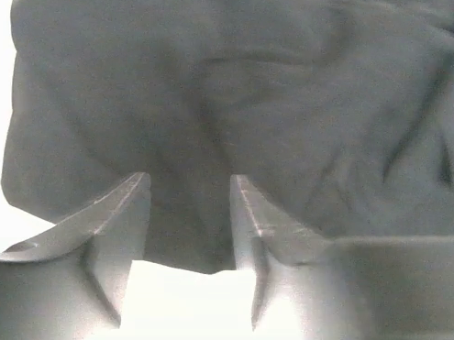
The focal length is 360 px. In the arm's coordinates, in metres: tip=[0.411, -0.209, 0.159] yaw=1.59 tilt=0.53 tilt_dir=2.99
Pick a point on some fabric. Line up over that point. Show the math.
Fabric: at (331, 78)
Where the gripper would land: (179, 107)
Error right in the image: about 0.110 m
Error up in the image: about 0.019 m
Image right, in the arm's axes = (cos(yaw), sin(yaw)) = (cos(1.59), sin(1.59)) = (-0.019, 1.000)
Image up, in the arm's axes = (-sin(yaw), cos(yaw)) = (-1.000, -0.019)
Move = error right * image right + error up * image up = 0.110 * (-0.019, 1.000) + 0.019 * (-1.000, -0.019) = (-0.021, 0.110) m
New position = tip + move = (0.411, -0.209) + (-0.021, 0.110) = (0.390, -0.099) m
Length of the move = sqrt((-0.021)^2 + 0.110^2) = 0.112 m
Lined up to begin with (within 0.02 m)? 0.112 >= 0.02, so no
